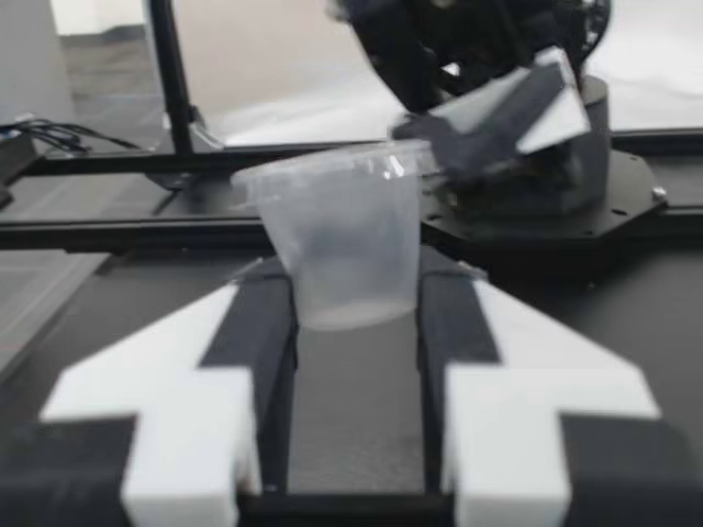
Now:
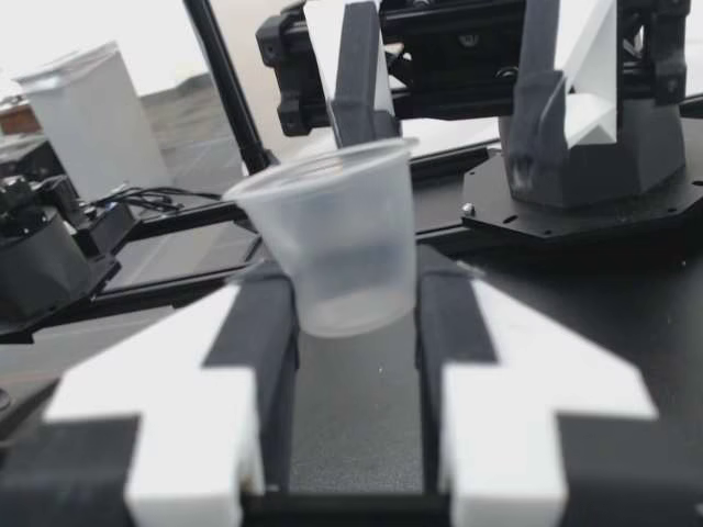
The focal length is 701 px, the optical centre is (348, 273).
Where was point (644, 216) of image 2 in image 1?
[562, 235]
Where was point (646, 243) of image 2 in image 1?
[559, 262]
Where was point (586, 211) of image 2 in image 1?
[507, 221]
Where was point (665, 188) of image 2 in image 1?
[585, 211]
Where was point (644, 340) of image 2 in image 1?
hidden
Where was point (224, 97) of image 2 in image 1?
[157, 41]
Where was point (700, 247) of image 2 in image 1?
[608, 274]
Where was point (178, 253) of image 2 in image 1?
[80, 196]
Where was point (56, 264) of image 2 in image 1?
out of view
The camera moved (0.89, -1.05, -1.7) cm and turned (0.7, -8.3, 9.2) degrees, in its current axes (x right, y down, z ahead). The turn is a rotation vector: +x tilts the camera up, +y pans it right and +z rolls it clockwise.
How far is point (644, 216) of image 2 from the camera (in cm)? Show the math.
Same point in image 1: (562, 235)
Lens distortion: small
Corrected for the turn = (562, 235) rotated by (-0.7, 8.3, -9.2) degrees = (669, 198)
Disparity in x = 669 - 644 = 25 px
Pixels from centre = 669 - 348 = 321 px
Depth = (focal length · move right - pixels from centre · move ahead) / disparity = (701 · 0.89 - 321 · (-1.7)) / 25 = (623.89 - (-545.7)) / 25 = 1169.59 / 25 = 46.8 cm
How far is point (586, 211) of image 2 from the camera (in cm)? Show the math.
Same point in image 1: (507, 221)
Lens distortion: small
Corrected for the turn = (507, 221) rotated by (-0.7, 8.3, -9.2) degrees = (607, 193)
Disparity in x = 607 - 586 = 21 px
Pixels from centre = 607 - 348 = 259 px
Depth = (focal length · move right - pixels from centre · move ahead) / disparity = (701 · 0.89 - 259 · (-1.7)) / 21 = (623.89 - (-440.3)) / 21 = 1064.19 / 21 = 50.7 cm
